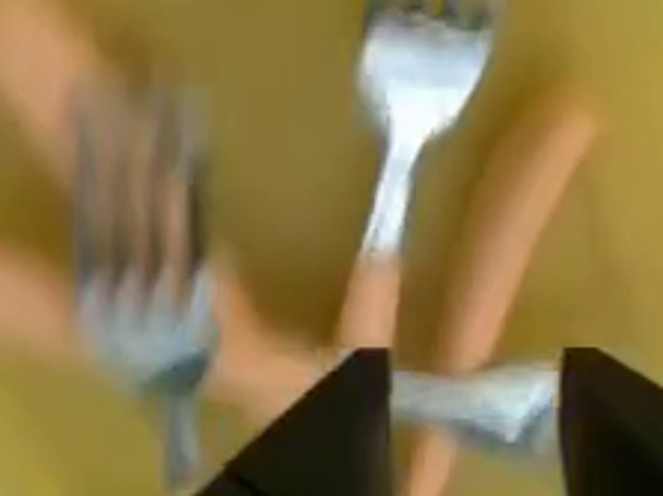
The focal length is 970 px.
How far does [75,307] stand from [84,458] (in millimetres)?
46

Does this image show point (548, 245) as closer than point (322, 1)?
No

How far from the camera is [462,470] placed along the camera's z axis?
0.231 m

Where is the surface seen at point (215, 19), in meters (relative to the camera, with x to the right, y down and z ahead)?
(-0.022, -0.043, 0.185)

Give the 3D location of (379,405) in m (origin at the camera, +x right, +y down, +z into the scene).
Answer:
(0.005, 0.015, 0.092)

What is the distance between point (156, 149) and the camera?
0.192m

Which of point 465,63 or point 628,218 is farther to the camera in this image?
point 628,218

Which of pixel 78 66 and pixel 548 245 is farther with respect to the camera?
pixel 548 245

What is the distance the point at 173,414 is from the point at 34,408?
0.031 m

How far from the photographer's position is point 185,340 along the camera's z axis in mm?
199

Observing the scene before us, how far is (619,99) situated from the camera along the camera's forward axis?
0.192m

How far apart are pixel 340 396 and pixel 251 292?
0.120 metres

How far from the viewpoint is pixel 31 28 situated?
18.1cm

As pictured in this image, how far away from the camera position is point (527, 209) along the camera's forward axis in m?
0.186

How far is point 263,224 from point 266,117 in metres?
0.023

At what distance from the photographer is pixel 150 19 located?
0.186 metres

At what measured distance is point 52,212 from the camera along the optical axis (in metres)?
0.202

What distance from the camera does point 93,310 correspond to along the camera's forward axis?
0.201 metres

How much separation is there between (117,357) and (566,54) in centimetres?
11.0

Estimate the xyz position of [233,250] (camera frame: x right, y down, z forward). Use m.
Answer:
(-0.020, 0.001, 0.206)

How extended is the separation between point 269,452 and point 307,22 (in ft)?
0.401
